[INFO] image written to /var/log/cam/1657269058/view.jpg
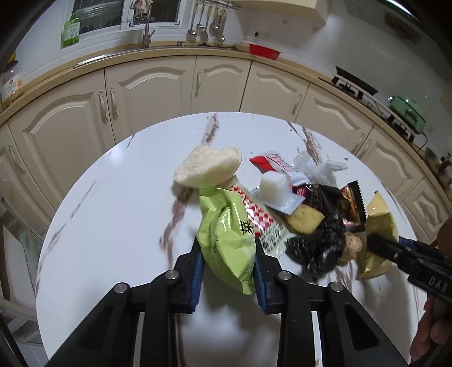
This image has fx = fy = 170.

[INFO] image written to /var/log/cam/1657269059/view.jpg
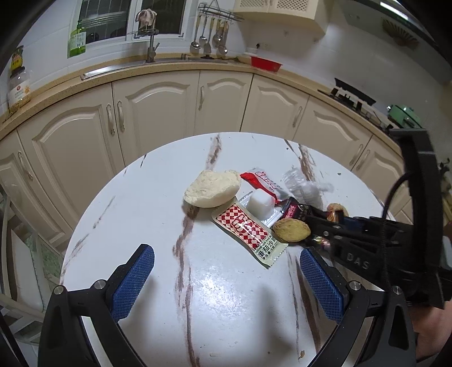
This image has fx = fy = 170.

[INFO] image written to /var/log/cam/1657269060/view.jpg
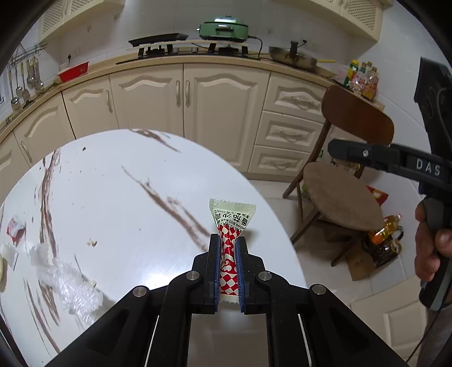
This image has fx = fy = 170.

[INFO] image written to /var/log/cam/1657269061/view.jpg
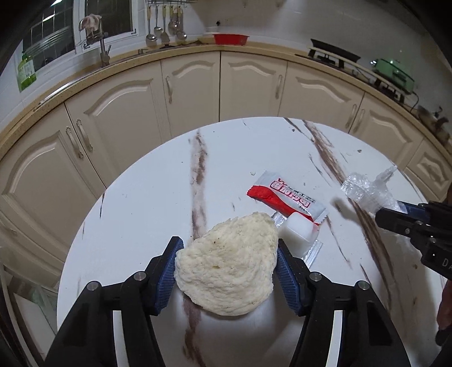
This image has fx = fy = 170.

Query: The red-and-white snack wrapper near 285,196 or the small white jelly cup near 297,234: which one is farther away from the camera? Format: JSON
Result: {"answer": "red-and-white snack wrapper"}
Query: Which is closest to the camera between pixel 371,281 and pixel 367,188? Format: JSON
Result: {"answer": "pixel 371,281"}
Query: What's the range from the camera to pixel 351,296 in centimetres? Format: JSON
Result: {"answer_cm": 6.3}
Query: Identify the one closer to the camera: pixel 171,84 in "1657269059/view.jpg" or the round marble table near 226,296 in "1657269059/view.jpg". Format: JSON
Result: {"answer": "round marble table near 226,296 in \"1657269059/view.jpg\""}
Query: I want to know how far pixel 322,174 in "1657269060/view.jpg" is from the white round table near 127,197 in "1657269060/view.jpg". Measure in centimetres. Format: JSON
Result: {"answer_cm": 77.7}
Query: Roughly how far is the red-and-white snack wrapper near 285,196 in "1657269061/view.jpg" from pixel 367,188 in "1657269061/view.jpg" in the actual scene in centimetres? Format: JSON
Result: {"answer_cm": 8.4}
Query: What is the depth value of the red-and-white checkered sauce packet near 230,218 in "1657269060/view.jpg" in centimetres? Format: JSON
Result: {"answer_cm": 15.6}
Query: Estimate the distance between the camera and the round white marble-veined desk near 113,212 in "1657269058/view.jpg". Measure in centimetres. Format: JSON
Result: {"answer_cm": 14.5}
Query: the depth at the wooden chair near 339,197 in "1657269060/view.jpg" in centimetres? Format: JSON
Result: {"answer_cm": 64.6}
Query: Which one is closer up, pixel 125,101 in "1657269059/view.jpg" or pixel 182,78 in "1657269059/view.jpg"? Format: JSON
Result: {"answer": "pixel 125,101 in \"1657269059/view.jpg\""}
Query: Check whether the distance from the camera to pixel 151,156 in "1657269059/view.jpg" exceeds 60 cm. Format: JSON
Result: {"answer": false}
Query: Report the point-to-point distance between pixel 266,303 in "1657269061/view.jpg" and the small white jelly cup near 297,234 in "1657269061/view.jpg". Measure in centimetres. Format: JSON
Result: {"answer_cm": 5.2}
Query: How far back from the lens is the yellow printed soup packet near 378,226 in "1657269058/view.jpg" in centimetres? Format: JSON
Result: {"answer_cm": 13.7}
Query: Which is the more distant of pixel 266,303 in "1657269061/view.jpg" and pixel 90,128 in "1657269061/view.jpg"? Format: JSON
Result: {"answer": "pixel 90,128 in \"1657269061/view.jpg\""}
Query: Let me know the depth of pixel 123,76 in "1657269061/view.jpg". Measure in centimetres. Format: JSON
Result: {"answer_cm": 46.7}
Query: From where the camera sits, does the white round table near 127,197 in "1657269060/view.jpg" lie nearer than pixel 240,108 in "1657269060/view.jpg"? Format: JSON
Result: {"answer": true}
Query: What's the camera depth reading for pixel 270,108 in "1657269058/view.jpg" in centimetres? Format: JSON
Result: {"answer_cm": 100.3}
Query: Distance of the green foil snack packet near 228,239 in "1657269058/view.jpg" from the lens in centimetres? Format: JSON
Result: {"answer_cm": 9.1}
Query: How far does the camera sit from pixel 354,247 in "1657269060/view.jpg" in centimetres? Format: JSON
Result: {"answer_cm": 87.4}
